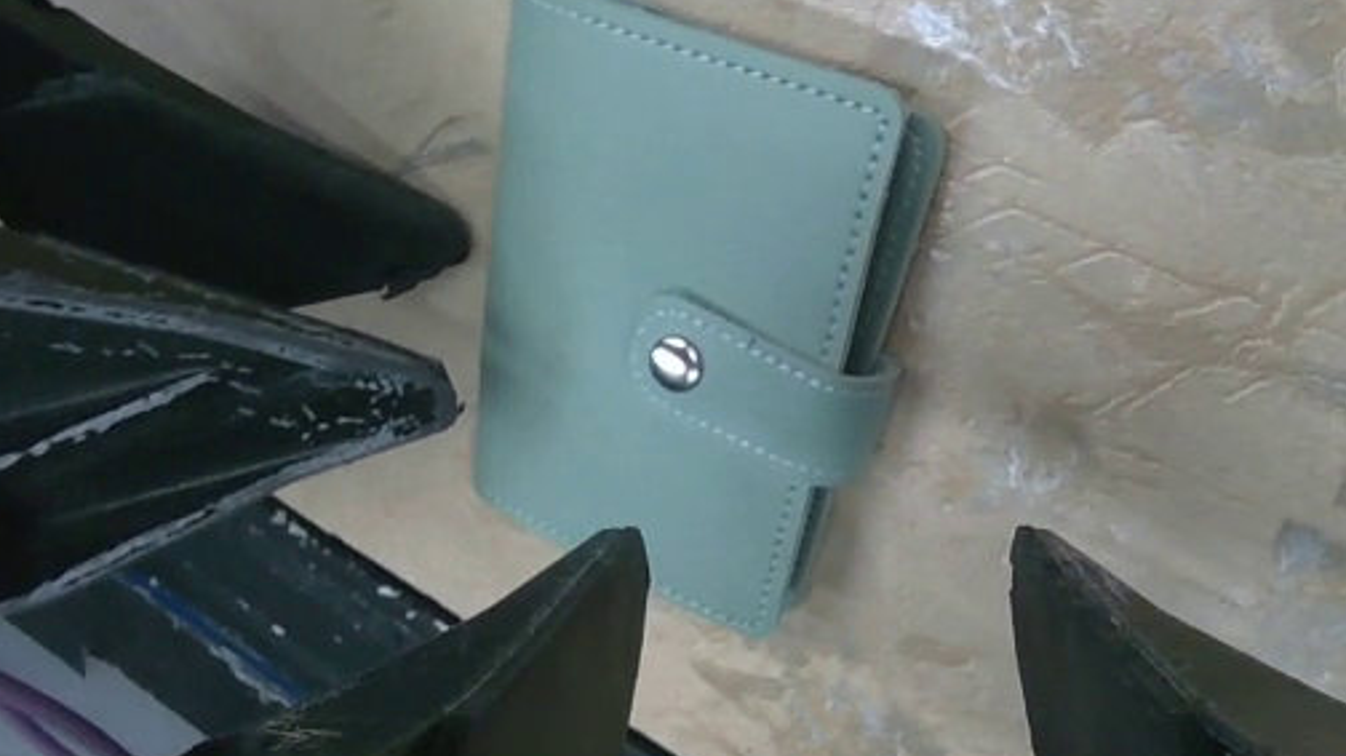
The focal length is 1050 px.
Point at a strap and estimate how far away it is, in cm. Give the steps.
Location: (709, 369)
Edge pixels: (631, 355), (879, 429)
Span in the image = sqrt((879 - 631)^2 + (429 - 355)^2) = 259 px
Physical span ≈ 4.5 cm
Distance = focal length * physical span / span in the image = 1050 * 4.5 / 259 = 18.2 cm
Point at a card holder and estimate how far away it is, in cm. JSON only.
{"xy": [714, 199], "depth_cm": 16.8}
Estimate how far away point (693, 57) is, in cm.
16.1
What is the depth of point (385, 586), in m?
0.28
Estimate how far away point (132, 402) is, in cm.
16.1
